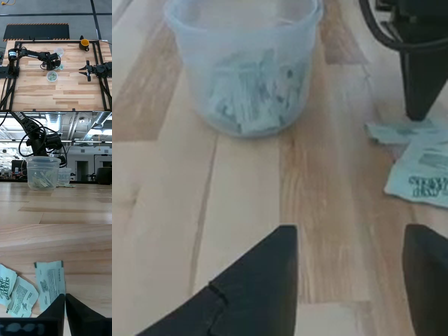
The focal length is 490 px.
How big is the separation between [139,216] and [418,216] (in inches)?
6.49

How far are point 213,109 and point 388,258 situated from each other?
0.525 feet

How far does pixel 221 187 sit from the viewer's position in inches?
12.33

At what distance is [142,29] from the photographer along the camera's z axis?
532 mm

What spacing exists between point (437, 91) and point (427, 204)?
95 mm

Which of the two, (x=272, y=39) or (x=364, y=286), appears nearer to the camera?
(x=364, y=286)

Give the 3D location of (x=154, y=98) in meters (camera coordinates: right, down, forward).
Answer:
(-0.103, -0.058, 0.408)

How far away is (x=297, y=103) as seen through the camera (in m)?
0.35

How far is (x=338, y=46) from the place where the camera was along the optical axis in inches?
18.86

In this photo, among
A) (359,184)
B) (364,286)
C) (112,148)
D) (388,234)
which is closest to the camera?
(364,286)

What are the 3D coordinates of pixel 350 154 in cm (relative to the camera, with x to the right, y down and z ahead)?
(5.0, -1.0, 33.6)

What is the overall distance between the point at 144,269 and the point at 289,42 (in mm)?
157

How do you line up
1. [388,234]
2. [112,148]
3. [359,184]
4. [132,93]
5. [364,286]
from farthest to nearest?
[132,93]
[112,148]
[359,184]
[388,234]
[364,286]

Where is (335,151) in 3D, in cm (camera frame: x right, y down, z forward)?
(3.9, -1.2, 33.9)

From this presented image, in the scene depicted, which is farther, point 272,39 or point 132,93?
point 132,93

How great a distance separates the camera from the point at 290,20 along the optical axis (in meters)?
0.36

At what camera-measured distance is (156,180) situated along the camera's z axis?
32.1 centimetres

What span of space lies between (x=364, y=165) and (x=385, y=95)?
0.10 m

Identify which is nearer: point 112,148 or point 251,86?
point 251,86

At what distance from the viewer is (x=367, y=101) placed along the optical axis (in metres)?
0.39

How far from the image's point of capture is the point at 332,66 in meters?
0.44

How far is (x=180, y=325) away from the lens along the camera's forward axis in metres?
0.06

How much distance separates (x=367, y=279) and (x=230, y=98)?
152 millimetres
